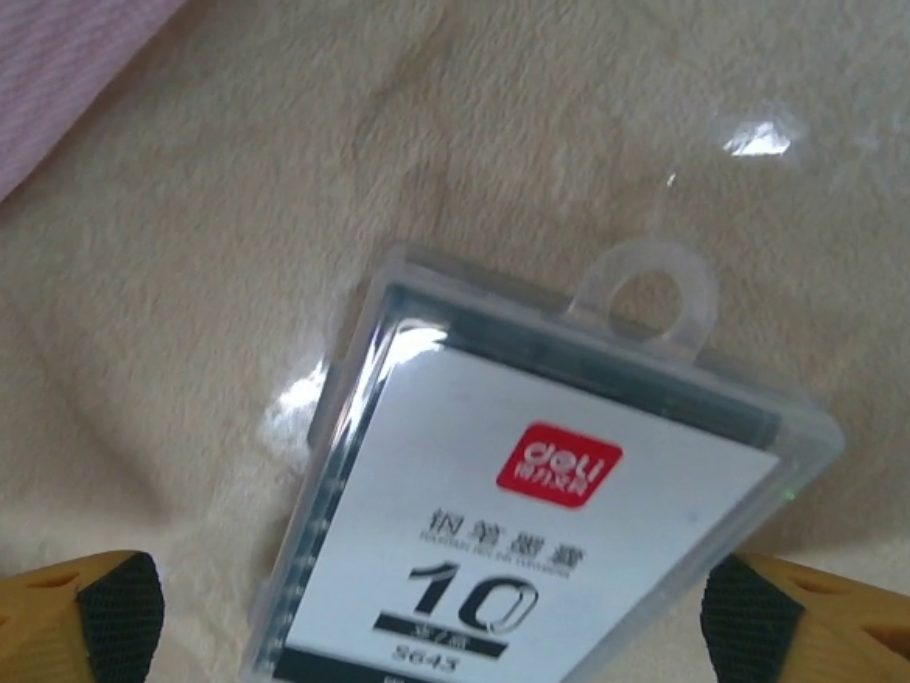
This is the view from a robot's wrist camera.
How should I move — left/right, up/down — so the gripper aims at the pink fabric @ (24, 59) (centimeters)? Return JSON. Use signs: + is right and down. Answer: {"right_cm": -4.0, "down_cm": -7.2}
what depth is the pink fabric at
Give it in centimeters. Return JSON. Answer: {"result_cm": 5.9}
